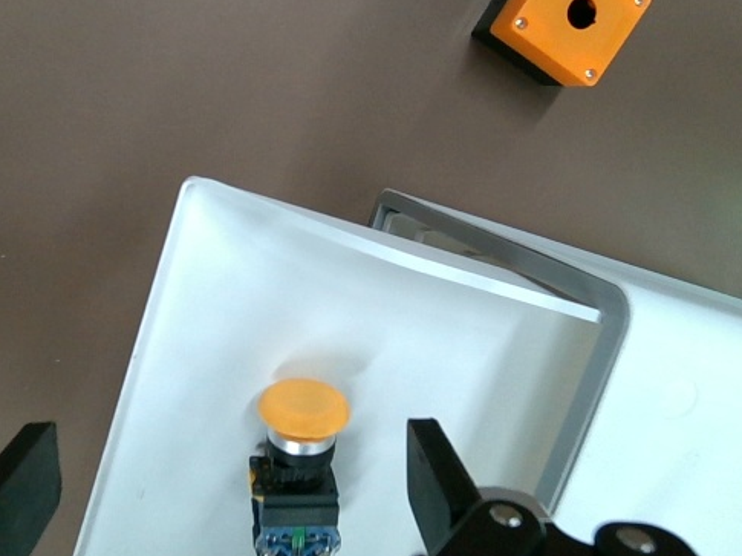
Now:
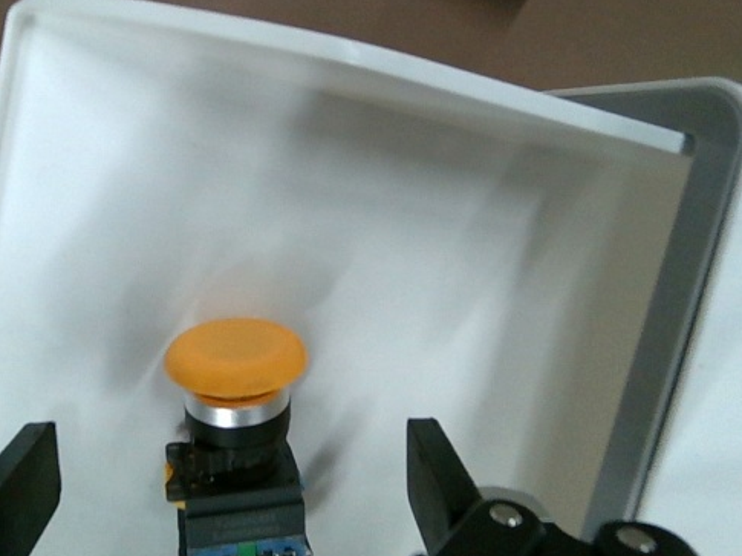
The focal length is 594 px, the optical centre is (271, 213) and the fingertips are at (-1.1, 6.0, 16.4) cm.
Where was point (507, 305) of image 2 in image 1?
[489, 383]
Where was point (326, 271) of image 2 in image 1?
[366, 354]
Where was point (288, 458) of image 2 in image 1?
[330, 476]
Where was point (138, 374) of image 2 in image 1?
[236, 408]
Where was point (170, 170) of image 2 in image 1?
[271, 283]
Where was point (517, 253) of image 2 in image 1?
[501, 348]
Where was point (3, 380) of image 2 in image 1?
[151, 406]
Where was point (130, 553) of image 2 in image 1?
[218, 523]
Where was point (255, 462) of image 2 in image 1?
[310, 477]
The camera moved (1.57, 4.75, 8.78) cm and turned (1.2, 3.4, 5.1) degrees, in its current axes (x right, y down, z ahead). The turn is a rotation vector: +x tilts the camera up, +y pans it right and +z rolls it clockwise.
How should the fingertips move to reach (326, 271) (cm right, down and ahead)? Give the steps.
In image 1: (366, 354)
Lens distortion: small
Without the rotation = (366, 354) rotated by (-1.2, -3.4, -5.1) degrees = (343, 359)
Parallax in y = 359 − 271 = 88 px
Pixels from centre = 359 − 213 = 146 px
Depth = (focal length × move down − pixels from centre × move ahead) ÷ parallax = (594 × 4.75 − 146 × 8.78) ÷ 88 = (2821.5 − 1281.88) ÷ 88 = 1539.62 ÷ 88 = 17.5 cm
Right of the camera = (x − centre x) × depth ÷ focal length = (326 − 271) × 17.5 ÷ 594 = 1.6 cm
Down from the camera = (y − centre y) × depth ÷ focal length = (271 − 213) × 17.5 ÷ 594 = 1.7 cm
From the fingertips = (right, down, depth) − fingertips = (1.6, 1.7, 17.5) − (-1.1, 6.0, 16.4) = (2.7, -4.3, 1.1) cm
Would closing now pinch that exact spot? no
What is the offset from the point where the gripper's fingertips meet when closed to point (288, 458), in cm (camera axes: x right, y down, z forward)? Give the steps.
In image 1: (330, 476)
Lens distortion: small
Without the rotation = (330, 476) rotated by (-1.2, -3.4, -5.1) degrees = (319, 485)
Parallax in x = 319 − 288 = 31 px
Pixels from centre = 319 − 271 = 48 px
Depth = (focal length × move right − pixels from centre × move ahead) ÷ parallax = (594 × 1.57 − 48 × 8.78) ÷ 31 = (932.58 − 421.44) ÷ 31 = 511.14 ÷ 31 = 16.5 cm
Right of the camera = (x − centre x) × depth ÷ focal length = (288 − 271) × 16.5 ÷ 594 = 0.5 cm
Down from the camera = (y − centre y) × depth ÷ focal length = (458 − 213) × 16.5 ÷ 594 = 6.8 cm
From the fingertips = (right, down, depth) − fingertips = (0.5, 6.8, 16.5) − (-1.1, 6.0, 16.4) = (1.6, 0.8, 0.1) cm
Would closing now pinch that exact spot? yes
